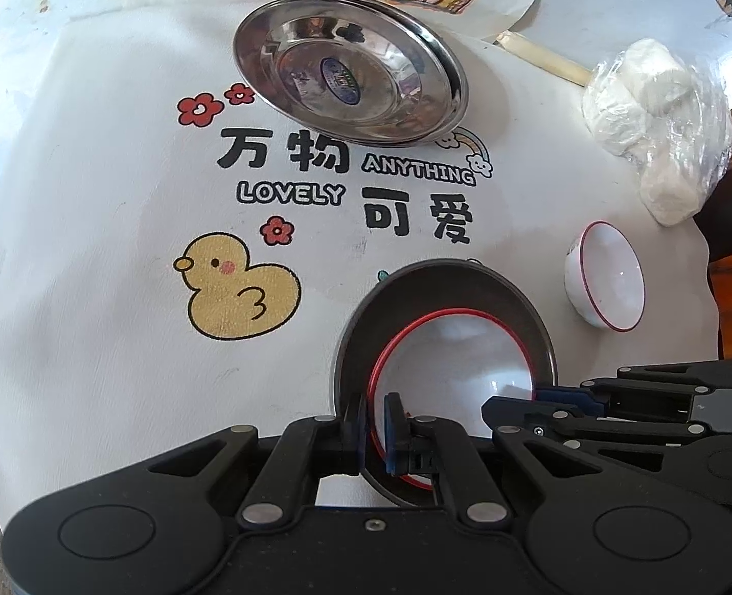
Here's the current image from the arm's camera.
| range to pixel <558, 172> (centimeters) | 31.3 |
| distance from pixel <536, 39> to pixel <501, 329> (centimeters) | 37.6 |
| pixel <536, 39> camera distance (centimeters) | 32.9 |
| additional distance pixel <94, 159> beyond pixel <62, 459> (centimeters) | 4.3 |
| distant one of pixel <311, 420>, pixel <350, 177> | pixel <350, 177> |
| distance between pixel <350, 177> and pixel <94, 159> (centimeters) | 17.4 |
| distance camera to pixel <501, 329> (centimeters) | 15.9 |
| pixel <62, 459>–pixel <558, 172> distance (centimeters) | 44.0 |
